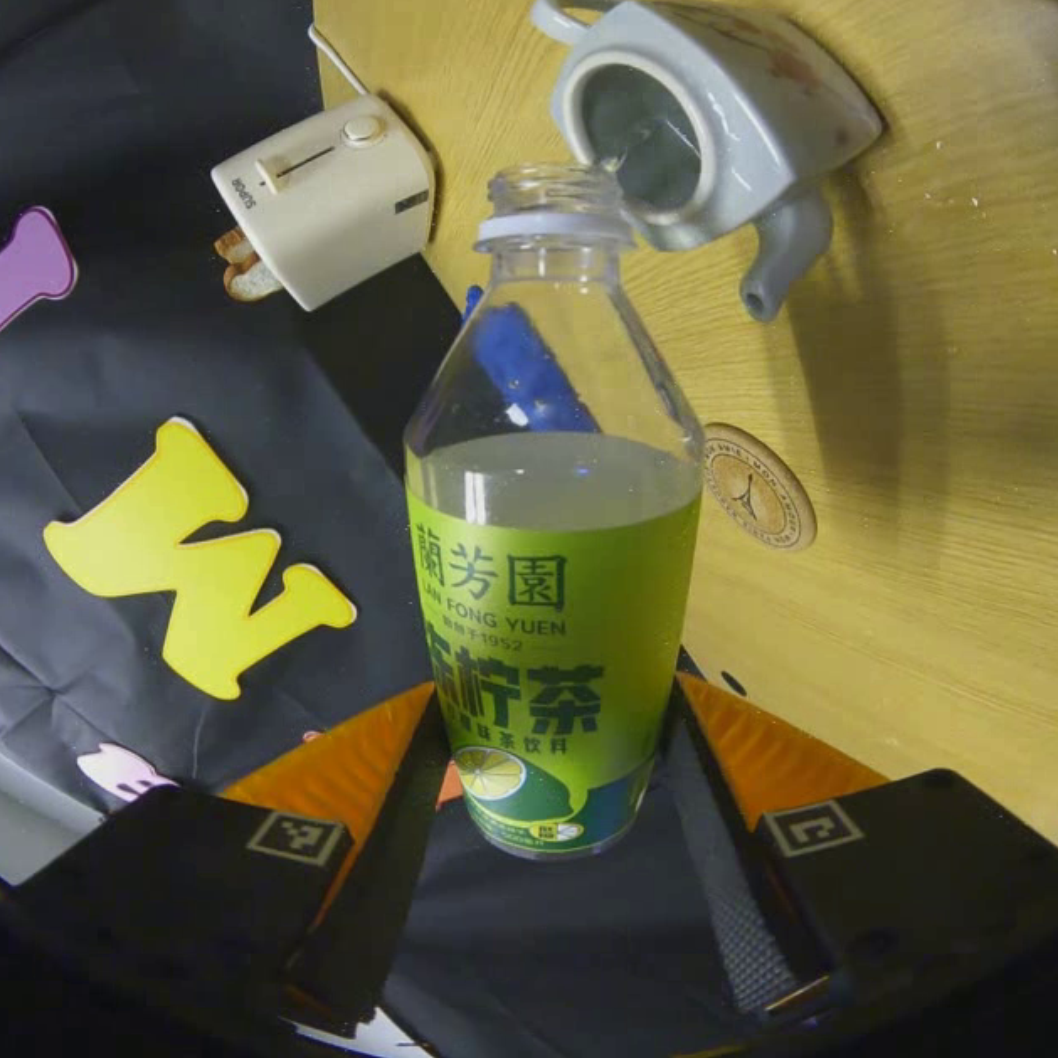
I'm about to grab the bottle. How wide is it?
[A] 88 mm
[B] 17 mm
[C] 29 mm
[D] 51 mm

[D]

